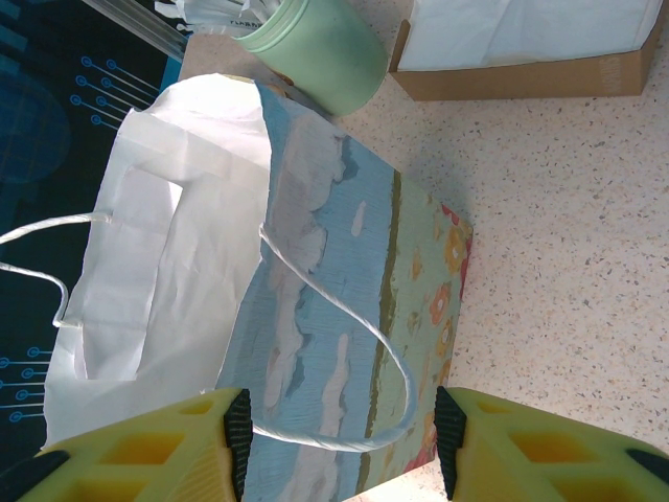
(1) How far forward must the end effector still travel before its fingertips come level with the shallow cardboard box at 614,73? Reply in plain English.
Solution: Looks like 26.2cm.
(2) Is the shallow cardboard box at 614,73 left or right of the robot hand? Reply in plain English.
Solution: Right, that's it.
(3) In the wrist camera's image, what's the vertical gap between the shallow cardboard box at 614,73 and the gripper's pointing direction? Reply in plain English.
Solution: The shallow cardboard box at 614,73 is 6.0cm up.
